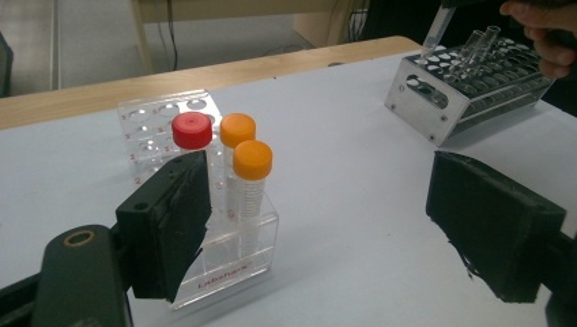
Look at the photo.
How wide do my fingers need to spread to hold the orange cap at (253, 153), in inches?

The estimated width of the orange cap at (253, 153) is 0.8in.

